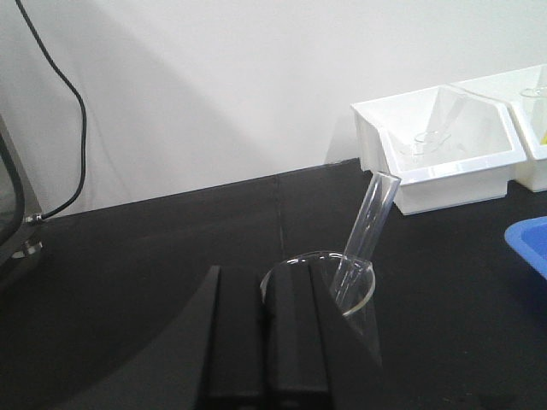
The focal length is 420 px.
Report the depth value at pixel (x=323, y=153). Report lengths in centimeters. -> 79.7 centimeters
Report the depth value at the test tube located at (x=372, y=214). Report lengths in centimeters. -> 29.1 centimeters
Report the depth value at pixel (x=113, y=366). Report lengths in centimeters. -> 40.0 centimeters
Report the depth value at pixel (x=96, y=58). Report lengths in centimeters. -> 74.0 centimeters
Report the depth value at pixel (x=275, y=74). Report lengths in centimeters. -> 74.9 centimeters
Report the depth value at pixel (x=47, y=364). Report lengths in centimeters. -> 42.0 centimeters
